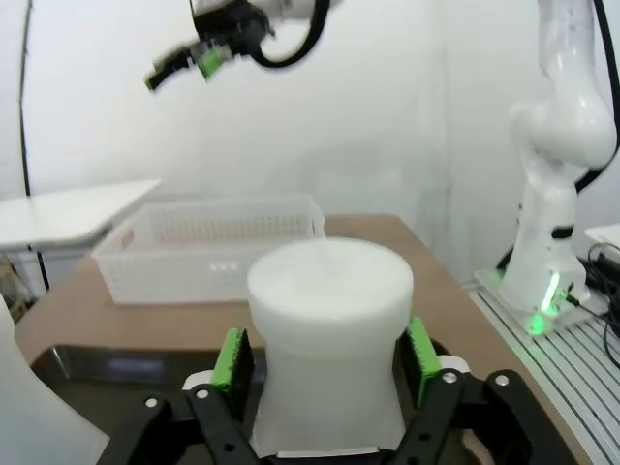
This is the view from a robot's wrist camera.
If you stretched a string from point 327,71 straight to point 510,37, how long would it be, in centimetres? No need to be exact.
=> 83 centimetres.
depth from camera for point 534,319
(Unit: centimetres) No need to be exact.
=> 55 centimetres.
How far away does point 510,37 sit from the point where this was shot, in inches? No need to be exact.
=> 45 inches.
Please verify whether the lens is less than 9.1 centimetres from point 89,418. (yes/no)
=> No.
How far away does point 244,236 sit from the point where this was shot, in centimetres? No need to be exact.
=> 58 centimetres.
